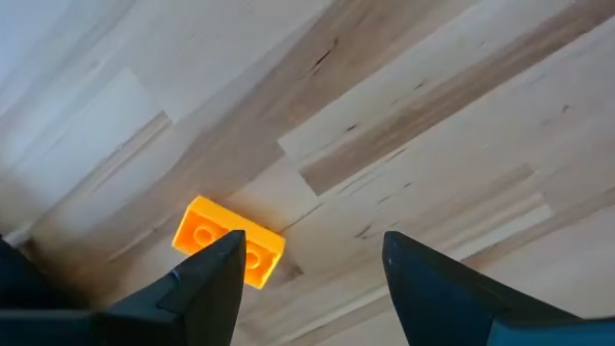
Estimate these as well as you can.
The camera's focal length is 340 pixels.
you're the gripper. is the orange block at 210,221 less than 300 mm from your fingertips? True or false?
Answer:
True
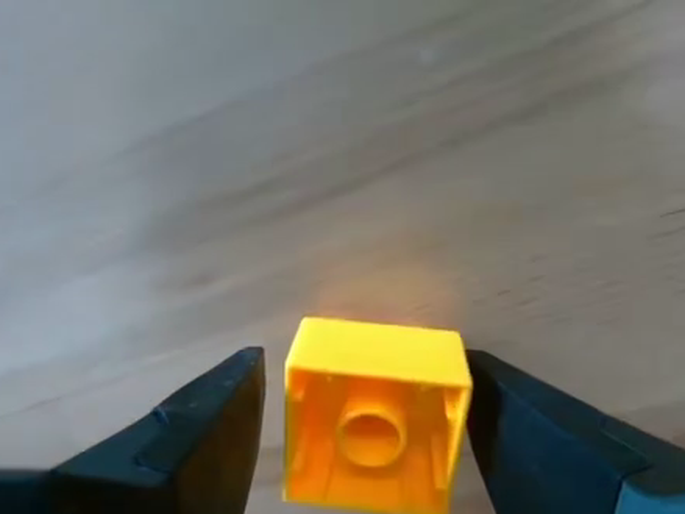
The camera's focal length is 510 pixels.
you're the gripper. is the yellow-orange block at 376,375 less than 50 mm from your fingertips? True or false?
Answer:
True
